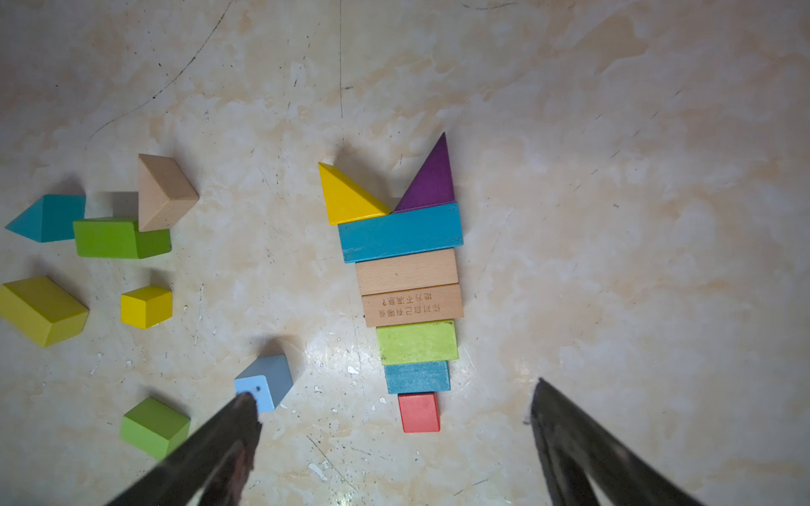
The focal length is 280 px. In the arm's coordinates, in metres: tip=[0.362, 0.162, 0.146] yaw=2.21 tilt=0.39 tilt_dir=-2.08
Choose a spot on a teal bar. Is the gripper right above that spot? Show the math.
Teal bar: at (401, 232)
Where the gripper would land: (424, 299)
Offset right in the image ≈ -0.018 m
Offset up in the image ≈ 0.047 m
Image right, in the arm's axes = (cos(yaw), sin(yaw)) = (cos(2.21), sin(2.21)) = (-0.597, 0.803)
Image up, in the arm's axes = (-sin(yaw), cos(yaw)) = (-0.803, -0.597)
Move = offset right · image right + offset up · image up = -0.018 · (-0.597, 0.803) + 0.047 · (-0.803, -0.597) = (-0.027, -0.043) m
Goal = tip + move = (0.362, 0.162) + (-0.027, -0.043) = (0.335, 0.119) m
Distance to move = √((-0.027)² + (-0.043)²) = 0.051 m
Lined up (within 0.02 m)? 0.051 ≥ 0.02, so no
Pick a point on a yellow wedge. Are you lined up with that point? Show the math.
Yellow wedge: at (348, 197)
Where the gripper would land: (424, 299)
Offset right in the image ≈ -0.053 m
Offset up in the image ≈ 0.070 m
Image right, in the arm's axes = (cos(yaw), sin(yaw)) = (cos(2.21), sin(2.21)) = (-0.597, 0.803)
Image up, in the arm's axes = (-sin(yaw), cos(yaw)) = (-0.803, -0.597)
Move = offset right · image right + offset up · image up = -0.053 · (-0.597, 0.803) + 0.070 · (-0.803, -0.597) = (-0.025, -0.084) m
Goal = tip + move = (0.362, 0.162) + (-0.025, -0.084) = (0.337, 0.078) m
Distance to move = √((-0.025)² + (-0.084)²) = 0.088 m
Lined up (within 0.02 m)? 0.088 ≥ 0.02, so no
